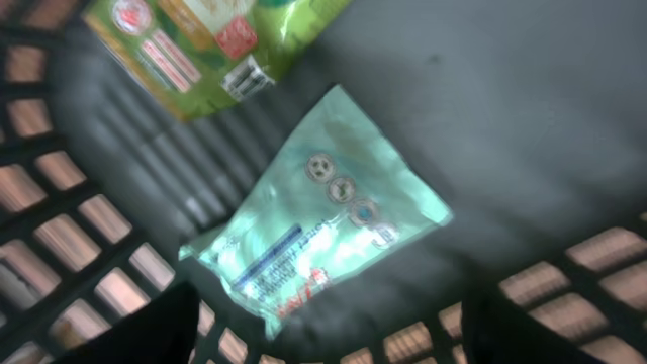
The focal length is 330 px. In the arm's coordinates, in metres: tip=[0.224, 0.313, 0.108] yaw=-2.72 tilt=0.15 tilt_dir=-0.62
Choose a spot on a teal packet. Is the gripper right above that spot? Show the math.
Teal packet: pixel (338, 205)
Going straight down, the gripper lands at: (334, 208)
Error right in the picture: about 0.002 m
Error up in the picture: about 0.001 m
Picture right, in the arm's axes = (cos(yaw), sin(yaw)) = (cos(-2.72), sin(-2.72)) = (-0.912, -0.409)
Picture up, in the arm's axes = (-sin(yaw), cos(yaw)) = (0.409, -0.912)
Move = error right * picture right + error up * picture up = 0.002 * (-0.912, -0.409) + 0.001 * (0.409, -0.912) = (-0.001, -0.002) m
Target = tip + move = (0.224, 0.313) + (-0.001, -0.002) = (0.223, 0.311) m
Distance to move = sqrt((-0.001)^2 + (-0.002)^2) = 0.002 m
Lined up (within 0.02 m)? 0.002 < 0.02, so yes
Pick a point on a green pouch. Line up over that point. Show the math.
Green pouch: pixel (205, 50)
Going straight down, the gripper lands at: (334, 208)
Error right in the picture: about -0.051 m
Error up in the picture: about 0.071 m
Picture right, in the arm's axes = (cos(yaw), sin(yaw)) = (cos(-2.72), sin(-2.72)) = (-0.912, -0.409)
Picture up, in the arm's axes = (-sin(yaw), cos(yaw)) = (0.409, -0.912)
Move = error right * picture right + error up * picture up = -0.051 * (-0.912, -0.409) + 0.071 * (0.409, -0.912) = (0.076, -0.044) m
Target = tip + move = (0.224, 0.313) + (0.076, -0.044) = (0.300, 0.269) m
Distance to move = sqrt(0.076^2 + (-0.044)^2) = 0.088 m
Lined up before the move (within 0.02 m)? 0.088 >= 0.02, so no
